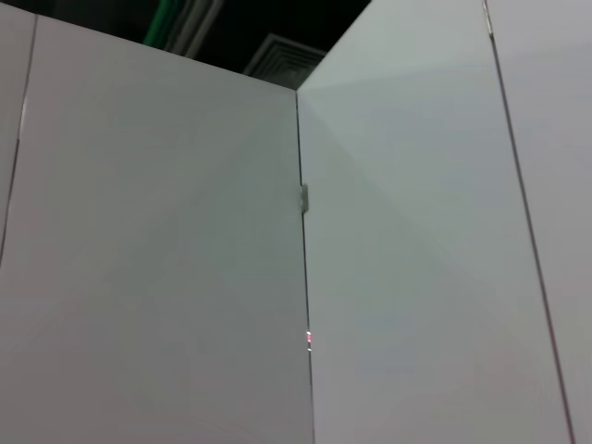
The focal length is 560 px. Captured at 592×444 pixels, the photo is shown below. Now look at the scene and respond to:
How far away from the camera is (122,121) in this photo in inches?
29.95

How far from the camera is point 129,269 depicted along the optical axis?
685 millimetres

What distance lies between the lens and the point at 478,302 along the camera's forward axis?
0.517 m

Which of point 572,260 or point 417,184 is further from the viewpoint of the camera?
point 417,184

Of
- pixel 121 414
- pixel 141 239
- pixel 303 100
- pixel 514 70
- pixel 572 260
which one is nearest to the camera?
pixel 572 260

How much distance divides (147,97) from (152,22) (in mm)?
1986

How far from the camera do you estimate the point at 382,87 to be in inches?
28.35

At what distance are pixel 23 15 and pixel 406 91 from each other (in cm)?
51.9

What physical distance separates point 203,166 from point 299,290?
8.85 inches

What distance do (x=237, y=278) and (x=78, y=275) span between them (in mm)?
201

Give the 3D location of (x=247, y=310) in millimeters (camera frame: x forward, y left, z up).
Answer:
(746, 73, -115)

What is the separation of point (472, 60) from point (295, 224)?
36.8cm

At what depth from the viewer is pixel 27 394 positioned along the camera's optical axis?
0.577 meters

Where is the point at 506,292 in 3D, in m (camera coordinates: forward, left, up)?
(0.490, -0.177, -0.060)

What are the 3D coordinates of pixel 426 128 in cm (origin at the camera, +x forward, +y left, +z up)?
(62.4, -13.8, 10.7)

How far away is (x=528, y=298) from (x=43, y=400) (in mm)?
484

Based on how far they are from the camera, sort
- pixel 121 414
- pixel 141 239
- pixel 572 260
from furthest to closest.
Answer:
1. pixel 141 239
2. pixel 121 414
3. pixel 572 260

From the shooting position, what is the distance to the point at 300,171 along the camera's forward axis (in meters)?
0.892

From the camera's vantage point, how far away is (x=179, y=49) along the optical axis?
2.659 metres

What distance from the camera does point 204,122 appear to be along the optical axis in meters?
0.827

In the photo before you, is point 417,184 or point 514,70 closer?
point 514,70

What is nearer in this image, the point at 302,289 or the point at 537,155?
the point at 537,155

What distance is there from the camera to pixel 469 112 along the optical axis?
56.8 cm
